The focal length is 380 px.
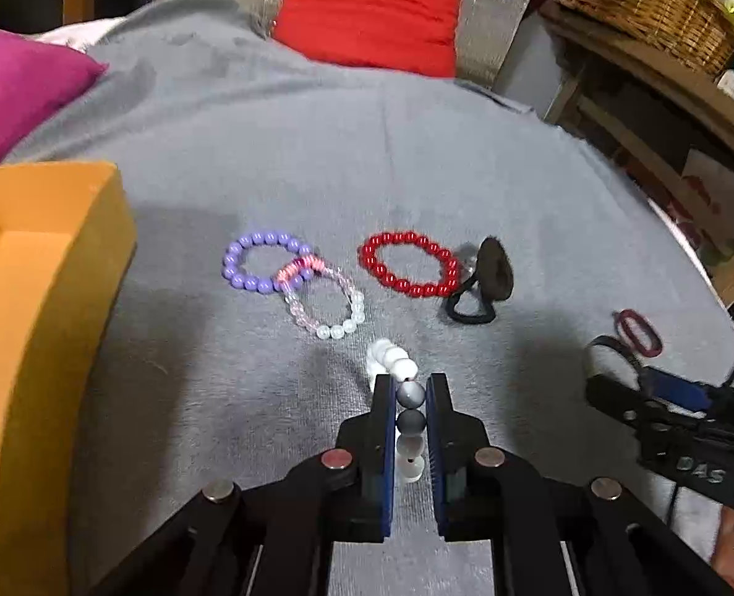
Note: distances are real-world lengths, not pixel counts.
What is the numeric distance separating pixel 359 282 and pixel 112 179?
16.5cm

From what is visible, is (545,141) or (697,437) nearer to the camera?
(697,437)

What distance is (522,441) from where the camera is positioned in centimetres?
18.7

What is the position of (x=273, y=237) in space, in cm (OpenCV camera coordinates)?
(-6.3, -4.0, 24.7)

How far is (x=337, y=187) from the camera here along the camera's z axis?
30.3cm

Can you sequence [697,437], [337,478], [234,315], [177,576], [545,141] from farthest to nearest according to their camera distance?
[545,141], [234,315], [697,437], [337,478], [177,576]

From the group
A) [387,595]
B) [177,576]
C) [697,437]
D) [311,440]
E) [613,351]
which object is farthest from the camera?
[613,351]

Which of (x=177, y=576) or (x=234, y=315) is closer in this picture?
(x=177, y=576)

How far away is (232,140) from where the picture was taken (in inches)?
12.91

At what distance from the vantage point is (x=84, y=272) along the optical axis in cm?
15.3

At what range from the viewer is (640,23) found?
16.50 inches

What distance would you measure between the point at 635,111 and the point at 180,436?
127.1cm

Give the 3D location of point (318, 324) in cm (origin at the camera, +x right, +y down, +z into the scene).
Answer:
(-2.8, 1.5, 21.6)

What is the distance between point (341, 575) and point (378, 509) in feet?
0.35

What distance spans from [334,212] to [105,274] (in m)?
0.17

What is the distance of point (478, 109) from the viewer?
0.54 m

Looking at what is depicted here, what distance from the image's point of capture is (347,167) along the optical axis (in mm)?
327

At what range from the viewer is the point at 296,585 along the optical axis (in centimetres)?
4.2

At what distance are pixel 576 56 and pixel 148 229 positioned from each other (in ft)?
3.76

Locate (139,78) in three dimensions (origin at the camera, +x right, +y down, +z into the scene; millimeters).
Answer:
(-299, -272, 359)

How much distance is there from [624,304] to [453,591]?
0.29 metres

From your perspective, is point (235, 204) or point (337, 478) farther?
point (235, 204)

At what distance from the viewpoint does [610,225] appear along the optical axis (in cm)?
38.1
